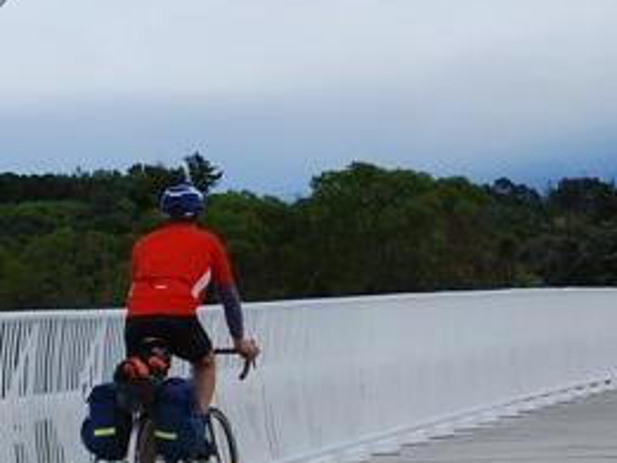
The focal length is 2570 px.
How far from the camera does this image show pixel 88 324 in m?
14.7

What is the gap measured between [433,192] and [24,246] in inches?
477

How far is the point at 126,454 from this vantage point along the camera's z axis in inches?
510

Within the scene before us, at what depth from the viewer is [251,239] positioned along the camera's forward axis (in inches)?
2776

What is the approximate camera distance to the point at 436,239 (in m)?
68.6

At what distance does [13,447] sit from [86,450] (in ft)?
2.21

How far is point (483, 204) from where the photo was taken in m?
77.2

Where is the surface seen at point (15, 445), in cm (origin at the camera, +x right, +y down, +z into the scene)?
(-154, 112, 1347)

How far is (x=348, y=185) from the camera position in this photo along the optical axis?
235 ft

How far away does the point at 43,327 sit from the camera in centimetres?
1394

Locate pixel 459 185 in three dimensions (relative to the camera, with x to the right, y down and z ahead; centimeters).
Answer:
(447, -137, 7685)

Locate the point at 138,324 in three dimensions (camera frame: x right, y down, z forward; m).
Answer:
(-0.86, 0.47, 12.91)

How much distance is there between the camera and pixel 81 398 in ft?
47.5

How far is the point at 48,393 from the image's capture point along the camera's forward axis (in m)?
14.1

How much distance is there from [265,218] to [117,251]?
886cm
